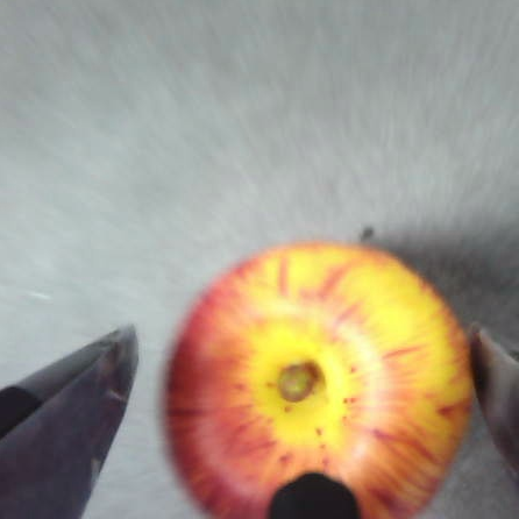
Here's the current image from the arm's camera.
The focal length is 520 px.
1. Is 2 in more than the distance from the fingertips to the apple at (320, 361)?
yes
